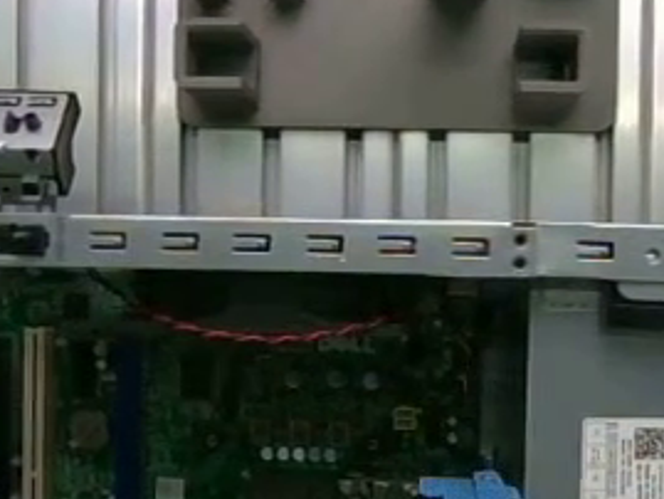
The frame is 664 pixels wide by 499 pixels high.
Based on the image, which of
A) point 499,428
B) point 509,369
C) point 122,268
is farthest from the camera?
point 499,428

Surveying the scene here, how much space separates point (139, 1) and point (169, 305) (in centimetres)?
22.3

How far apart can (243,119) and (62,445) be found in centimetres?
17.5

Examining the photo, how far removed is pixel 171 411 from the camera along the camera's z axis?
0.463 meters

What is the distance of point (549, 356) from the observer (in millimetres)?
306

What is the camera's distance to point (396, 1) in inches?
18.58

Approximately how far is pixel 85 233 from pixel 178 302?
1.44 inches

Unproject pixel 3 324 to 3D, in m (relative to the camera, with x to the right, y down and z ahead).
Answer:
(-0.153, 0.036, 0.474)

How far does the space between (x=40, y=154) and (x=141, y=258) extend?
7.2cm

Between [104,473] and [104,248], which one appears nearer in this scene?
[104,248]

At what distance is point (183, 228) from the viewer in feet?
1.002

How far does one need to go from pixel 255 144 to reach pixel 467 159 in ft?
0.336

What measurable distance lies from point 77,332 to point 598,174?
0.258m

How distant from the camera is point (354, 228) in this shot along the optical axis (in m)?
0.299

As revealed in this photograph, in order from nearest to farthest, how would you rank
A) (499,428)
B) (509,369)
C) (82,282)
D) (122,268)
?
(122,268) < (509,369) < (499,428) < (82,282)

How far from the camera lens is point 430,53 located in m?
0.470

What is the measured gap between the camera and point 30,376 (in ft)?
1.500

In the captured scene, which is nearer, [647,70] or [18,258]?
[18,258]

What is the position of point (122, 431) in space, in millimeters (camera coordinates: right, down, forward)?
(-97, 85, 463)

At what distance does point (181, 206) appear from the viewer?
488 millimetres

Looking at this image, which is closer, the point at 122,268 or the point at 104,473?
the point at 122,268

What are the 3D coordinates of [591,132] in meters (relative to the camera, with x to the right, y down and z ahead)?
(0.124, -0.056, 0.464)

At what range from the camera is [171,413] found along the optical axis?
18.23 inches
